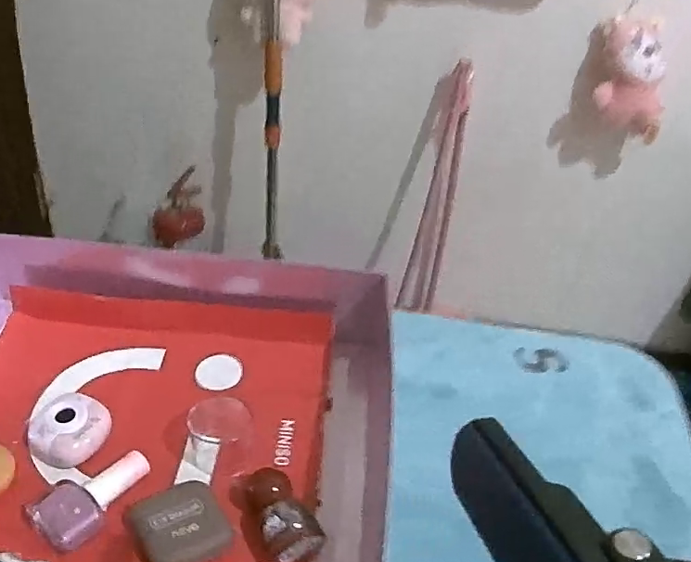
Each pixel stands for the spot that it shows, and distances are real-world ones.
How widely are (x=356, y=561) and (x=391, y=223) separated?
111.2 cm

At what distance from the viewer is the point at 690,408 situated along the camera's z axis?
139.1 centimetres

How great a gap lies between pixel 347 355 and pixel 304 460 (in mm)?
100

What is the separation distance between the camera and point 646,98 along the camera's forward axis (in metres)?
1.000

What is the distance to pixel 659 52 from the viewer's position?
3.151 feet

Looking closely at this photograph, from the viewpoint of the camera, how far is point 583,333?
1.472 meters

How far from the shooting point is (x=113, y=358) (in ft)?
1.254

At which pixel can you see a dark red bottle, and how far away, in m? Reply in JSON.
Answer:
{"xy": [282, 515], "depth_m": 0.278}

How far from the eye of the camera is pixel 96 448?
0.310 meters

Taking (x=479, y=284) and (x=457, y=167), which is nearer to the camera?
(x=457, y=167)

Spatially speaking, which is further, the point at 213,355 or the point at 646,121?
the point at 646,121

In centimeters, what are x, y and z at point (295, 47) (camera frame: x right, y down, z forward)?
(-9.1, -49.2, 113.3)

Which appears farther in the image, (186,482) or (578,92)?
(578,92)

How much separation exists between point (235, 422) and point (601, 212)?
1.168 metres

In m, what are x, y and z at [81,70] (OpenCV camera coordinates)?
(-0.624, -0.517, 1.205)

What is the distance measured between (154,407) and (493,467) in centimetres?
30.5

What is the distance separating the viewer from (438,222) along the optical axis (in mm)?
1300

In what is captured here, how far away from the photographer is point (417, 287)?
1.419m
